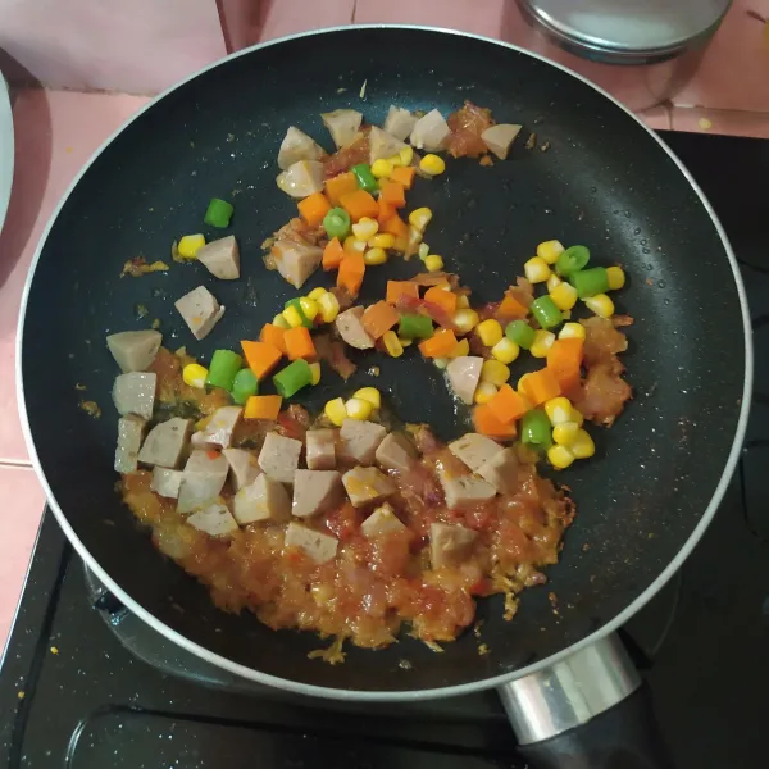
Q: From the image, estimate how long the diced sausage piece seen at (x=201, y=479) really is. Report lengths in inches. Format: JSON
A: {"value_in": 1.0}
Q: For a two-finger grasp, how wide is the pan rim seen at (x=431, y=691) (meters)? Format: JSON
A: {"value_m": 0.247}
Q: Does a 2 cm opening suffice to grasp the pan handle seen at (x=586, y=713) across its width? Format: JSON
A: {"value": false}
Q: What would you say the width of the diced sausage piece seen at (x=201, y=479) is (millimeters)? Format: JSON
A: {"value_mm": 16}
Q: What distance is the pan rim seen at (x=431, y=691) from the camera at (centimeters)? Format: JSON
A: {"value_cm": 37.4}
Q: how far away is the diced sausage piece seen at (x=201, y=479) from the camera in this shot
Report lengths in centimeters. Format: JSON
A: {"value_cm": 42.4}
